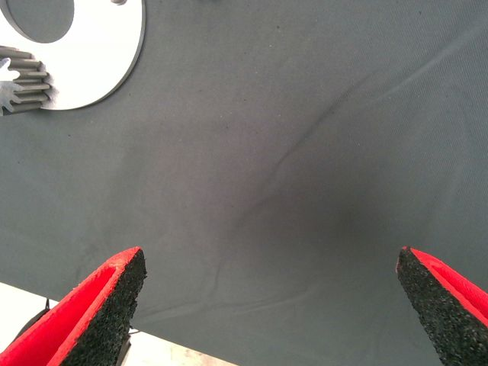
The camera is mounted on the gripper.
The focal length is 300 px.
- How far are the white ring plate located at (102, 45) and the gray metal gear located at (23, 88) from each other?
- 2.2 inches
